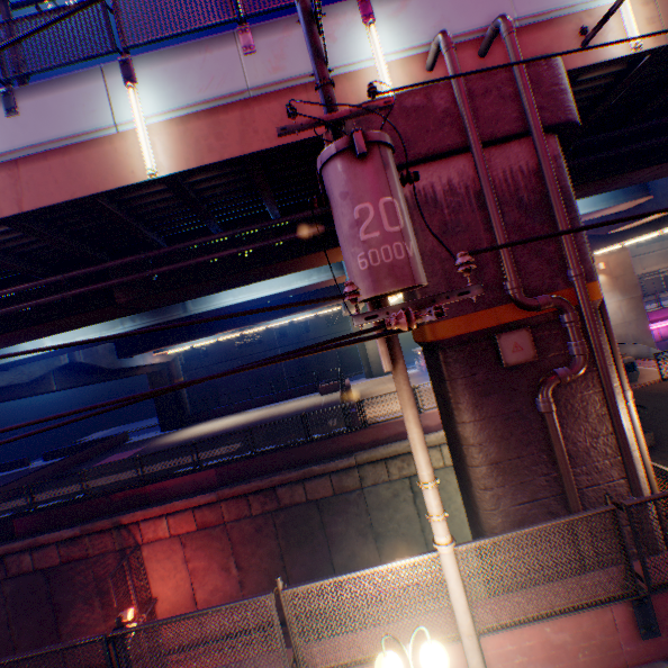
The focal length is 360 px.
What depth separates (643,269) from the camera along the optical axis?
158 feet

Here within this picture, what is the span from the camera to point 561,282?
21.0 feet

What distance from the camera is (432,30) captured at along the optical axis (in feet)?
23.5

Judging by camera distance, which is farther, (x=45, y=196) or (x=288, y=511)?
(x=288, y=511)

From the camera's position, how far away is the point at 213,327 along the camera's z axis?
89.7 ft

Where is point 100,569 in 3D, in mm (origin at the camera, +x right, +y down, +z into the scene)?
(-9986, 10073, 15642)

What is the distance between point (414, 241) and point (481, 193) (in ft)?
11.2

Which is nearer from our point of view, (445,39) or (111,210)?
(445,39)

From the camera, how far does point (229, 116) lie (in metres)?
7.23

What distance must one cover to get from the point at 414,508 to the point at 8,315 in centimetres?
1614

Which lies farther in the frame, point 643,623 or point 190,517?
point 190,517

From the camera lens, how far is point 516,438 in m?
6.45

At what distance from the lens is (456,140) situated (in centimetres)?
635

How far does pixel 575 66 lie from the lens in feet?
23.5

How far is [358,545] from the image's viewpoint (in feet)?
51.0

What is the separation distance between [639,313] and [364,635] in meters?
27.3

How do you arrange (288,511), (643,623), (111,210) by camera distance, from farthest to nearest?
(288,511)
(111,210)
(643,623)

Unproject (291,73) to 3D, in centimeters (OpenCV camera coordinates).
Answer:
(-86, -530, 718)

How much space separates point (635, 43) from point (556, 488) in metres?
8.77

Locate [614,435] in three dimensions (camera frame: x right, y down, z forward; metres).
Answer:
(4.78, 1.73, 6.19)

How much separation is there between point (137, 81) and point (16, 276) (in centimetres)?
736

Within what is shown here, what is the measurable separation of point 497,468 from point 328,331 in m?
42.1

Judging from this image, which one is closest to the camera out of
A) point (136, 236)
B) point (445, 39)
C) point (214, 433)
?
point (445, 39)
